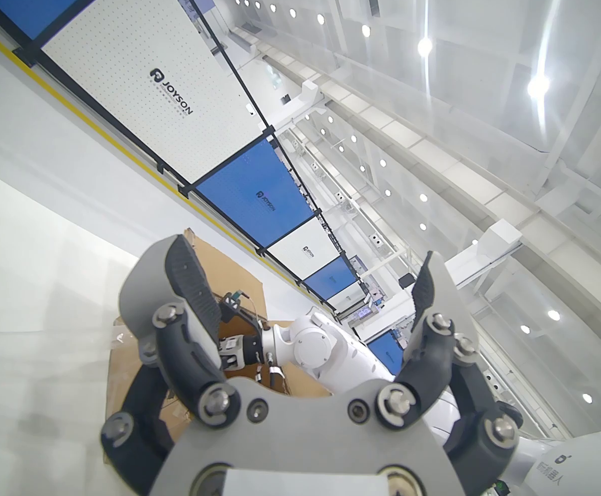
How far away from the viewer does the surface at <487, 113> sit?
=> 6.51 m
How far back from the lens is the surface at <320, 143>?
=> 10.55 m
Under 3 m from the camera, the surface at <487, 205>? (yes/no)
=> no
Which one is more distant from the lens: the surface at <527, 327> or the surface at <223, 188>?
=> the surface at <527, 327>
i need the depth for the surface at <294, 113>
=> 9.34 m
camera to the surface at <98, 41> distance pls
=> 1.52 m
From the surface at <527, 327>, how far is the surface at <98, 41>?
=> 11.86 m
If I drew a straight line from the surface at <320, 143> to the surface at <294, 113>, how long would it be?
=> 1.79 m
